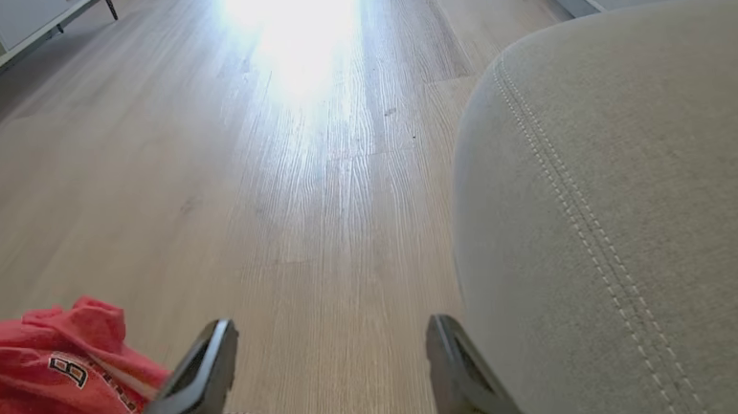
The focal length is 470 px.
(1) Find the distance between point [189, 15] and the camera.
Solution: 211.7 centimetres
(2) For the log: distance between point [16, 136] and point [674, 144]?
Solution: 167.9 centimetres
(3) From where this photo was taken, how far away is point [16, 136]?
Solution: 138.4 centimetres
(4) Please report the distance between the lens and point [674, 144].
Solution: 26.3 centimetres
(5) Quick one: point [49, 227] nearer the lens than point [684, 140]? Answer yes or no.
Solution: no
